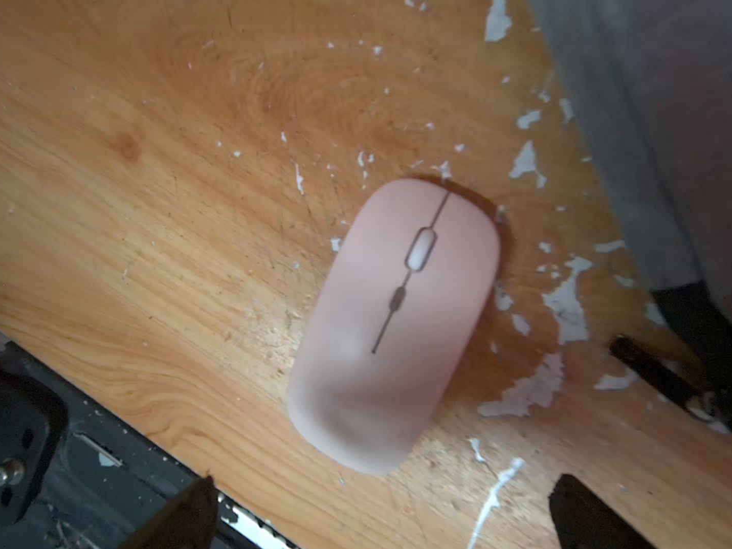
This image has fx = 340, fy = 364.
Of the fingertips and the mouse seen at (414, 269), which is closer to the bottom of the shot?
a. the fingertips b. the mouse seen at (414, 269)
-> a
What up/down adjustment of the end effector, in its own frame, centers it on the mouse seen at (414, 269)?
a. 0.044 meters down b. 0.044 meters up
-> b
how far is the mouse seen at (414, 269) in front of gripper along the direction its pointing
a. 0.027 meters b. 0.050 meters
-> b
